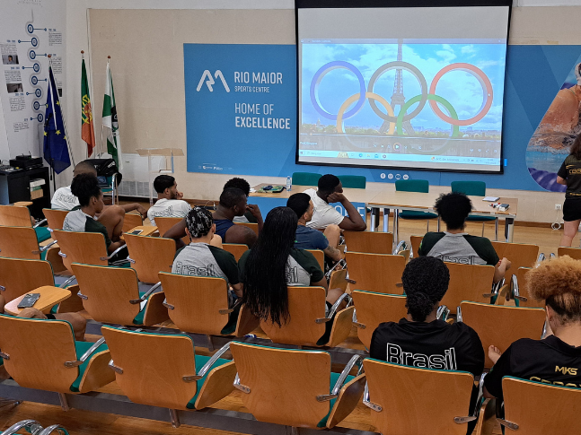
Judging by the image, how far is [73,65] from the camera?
10.5 metres

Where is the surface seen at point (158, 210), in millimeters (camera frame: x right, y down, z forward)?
(-1250, -71, 6036)

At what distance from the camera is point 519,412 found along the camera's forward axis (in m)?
2.45

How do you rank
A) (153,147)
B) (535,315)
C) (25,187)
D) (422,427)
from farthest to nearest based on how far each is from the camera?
(153,147), (25,187), (535,315), (422,427)

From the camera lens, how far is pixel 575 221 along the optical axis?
6.90 meters

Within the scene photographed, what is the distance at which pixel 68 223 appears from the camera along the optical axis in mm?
5272

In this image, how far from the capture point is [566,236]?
695 centimetres

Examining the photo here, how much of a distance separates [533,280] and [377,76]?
7.36m

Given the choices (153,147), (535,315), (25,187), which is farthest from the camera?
(153,147)

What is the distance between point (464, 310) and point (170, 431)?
5.97 ft

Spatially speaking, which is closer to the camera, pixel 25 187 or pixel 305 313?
pixel 305 313

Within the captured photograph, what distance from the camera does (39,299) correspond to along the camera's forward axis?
3.62 meters

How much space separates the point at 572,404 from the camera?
7.54 feet

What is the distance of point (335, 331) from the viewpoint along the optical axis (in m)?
3.72

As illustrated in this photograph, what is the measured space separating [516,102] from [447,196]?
526 cm

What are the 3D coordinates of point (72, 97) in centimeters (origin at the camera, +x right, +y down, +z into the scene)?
(-362, -201, 1062)

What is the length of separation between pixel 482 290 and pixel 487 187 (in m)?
5.61

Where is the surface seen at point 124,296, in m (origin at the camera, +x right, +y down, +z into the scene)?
(-1.03, 0.49, 3.97)

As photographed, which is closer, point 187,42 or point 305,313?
point 305,313

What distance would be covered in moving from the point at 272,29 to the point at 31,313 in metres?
7.34

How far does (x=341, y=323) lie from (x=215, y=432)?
954 mm

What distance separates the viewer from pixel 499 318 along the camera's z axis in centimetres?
329

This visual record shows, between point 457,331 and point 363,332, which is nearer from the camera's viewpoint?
point 457,331
